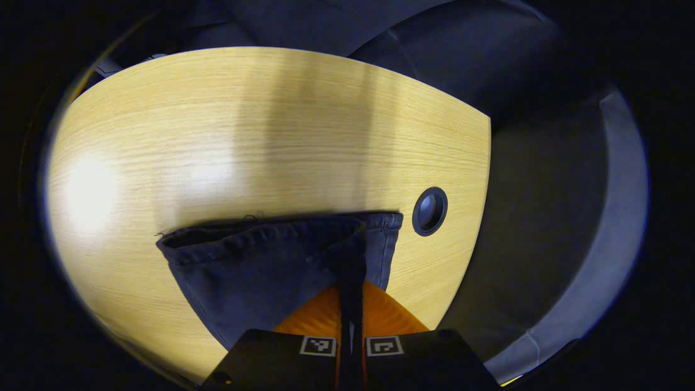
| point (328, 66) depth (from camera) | 12.6 centimeters |
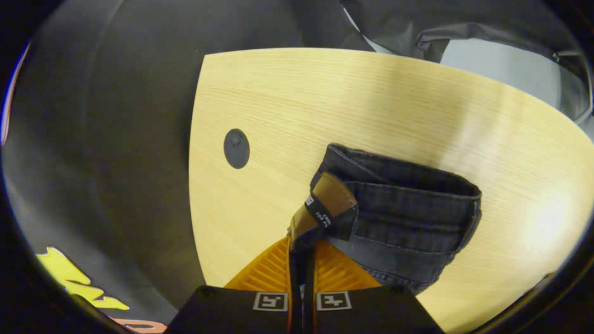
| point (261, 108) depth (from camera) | 25.5 centimeters |
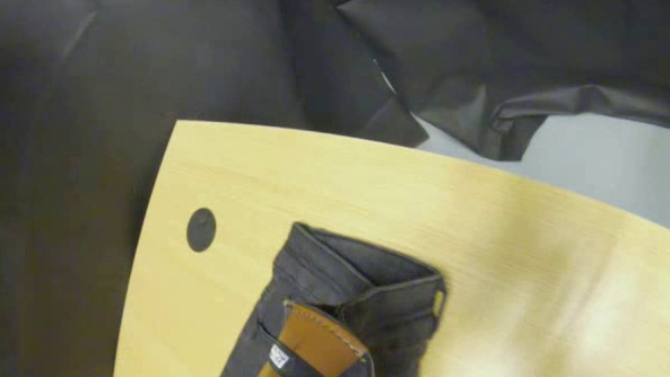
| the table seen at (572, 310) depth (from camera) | 21.4 centimeters |
